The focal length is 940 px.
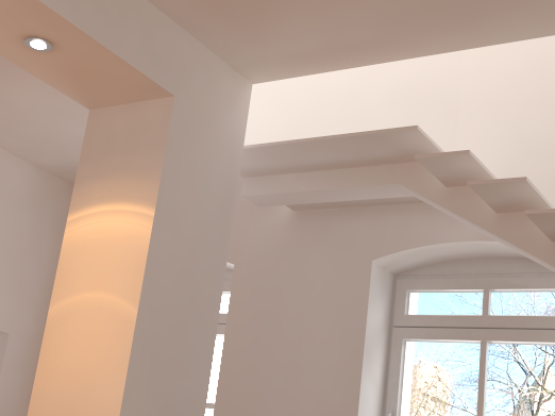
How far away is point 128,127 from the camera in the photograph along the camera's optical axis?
5203mm

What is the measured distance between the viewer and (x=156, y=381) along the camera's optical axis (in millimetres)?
4821

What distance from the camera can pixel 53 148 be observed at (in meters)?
7.29

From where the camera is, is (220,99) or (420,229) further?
(420,229)

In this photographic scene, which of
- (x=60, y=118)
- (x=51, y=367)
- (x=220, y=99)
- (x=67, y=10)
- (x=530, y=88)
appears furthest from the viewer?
(x=60, y=118)

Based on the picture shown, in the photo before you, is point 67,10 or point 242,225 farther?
point 242,225

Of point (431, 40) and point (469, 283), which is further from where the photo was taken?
point (469, 283)

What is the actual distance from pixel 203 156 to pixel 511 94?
86.3 inches

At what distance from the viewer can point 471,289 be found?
6.29 metres

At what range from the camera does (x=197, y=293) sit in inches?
203

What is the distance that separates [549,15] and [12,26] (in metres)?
2.61

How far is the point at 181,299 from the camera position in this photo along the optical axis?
504 centimetres

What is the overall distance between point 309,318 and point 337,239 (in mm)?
572

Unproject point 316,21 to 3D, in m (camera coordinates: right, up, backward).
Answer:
(0.20, 0.98, -4.96)

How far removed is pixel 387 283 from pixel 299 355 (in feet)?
2.56

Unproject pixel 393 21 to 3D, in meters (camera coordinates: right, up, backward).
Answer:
(0.59, 0.95, -4.88)

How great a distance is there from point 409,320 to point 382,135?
5.34ft

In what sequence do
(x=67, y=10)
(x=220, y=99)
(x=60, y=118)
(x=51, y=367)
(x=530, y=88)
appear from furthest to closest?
(x=60, y=118) → (x=530, y=88) → (x=220, y=99) → (x=51, y=367) → (x=67, y=10)

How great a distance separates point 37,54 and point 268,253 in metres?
2.58

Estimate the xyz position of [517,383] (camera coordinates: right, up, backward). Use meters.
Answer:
(1.90, -1.40, -7.75)

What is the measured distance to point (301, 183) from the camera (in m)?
6.02

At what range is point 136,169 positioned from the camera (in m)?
5.06

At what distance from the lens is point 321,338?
635 centimetres
